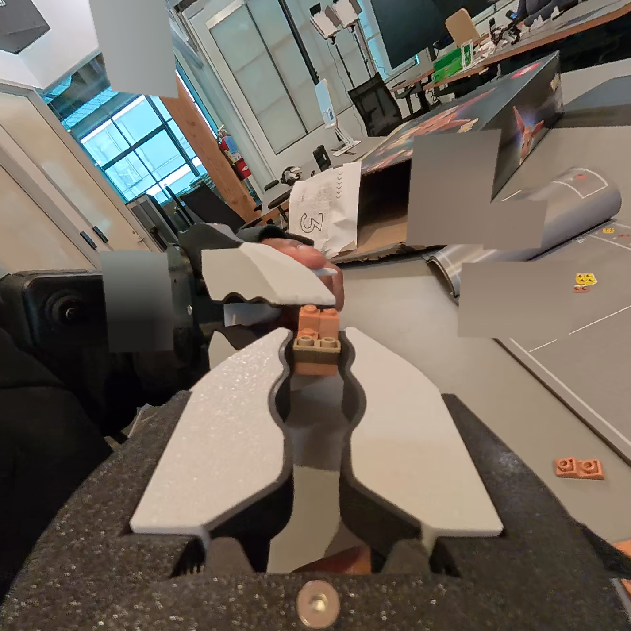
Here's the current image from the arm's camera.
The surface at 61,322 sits 0.19 metres from the camera.
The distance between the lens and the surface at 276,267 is 0.16 metres.
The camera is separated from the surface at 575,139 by 0.45 metres.
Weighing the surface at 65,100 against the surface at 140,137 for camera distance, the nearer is the surface at 65,100.
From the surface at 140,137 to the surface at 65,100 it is 0.91 metres.
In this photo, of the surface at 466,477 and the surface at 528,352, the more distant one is the surface at 528,352.
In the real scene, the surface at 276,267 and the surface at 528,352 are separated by 0.16 metres, point to point.
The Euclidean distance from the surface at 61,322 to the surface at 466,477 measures 0.21 metres.
